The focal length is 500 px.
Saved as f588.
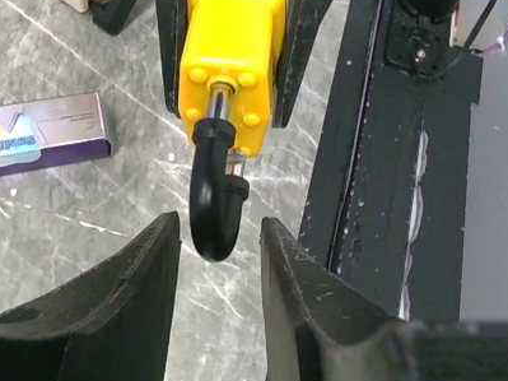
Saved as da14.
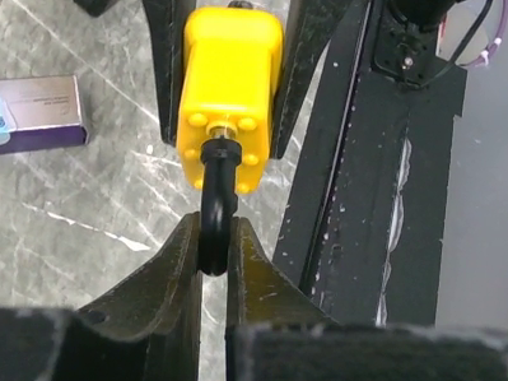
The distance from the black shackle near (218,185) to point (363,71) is 44.5 centimeters.
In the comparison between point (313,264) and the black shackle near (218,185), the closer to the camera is the black shackle near (218,185).
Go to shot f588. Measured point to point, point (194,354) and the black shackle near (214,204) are 32.5 centimeters apart.
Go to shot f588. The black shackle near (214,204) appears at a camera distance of 11.8 centimeters.
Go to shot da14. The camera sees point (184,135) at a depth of 13.4 centimeters.
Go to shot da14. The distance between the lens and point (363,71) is 53.3 centimeters.
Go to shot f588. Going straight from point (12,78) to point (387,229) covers 38.9 centimeters.
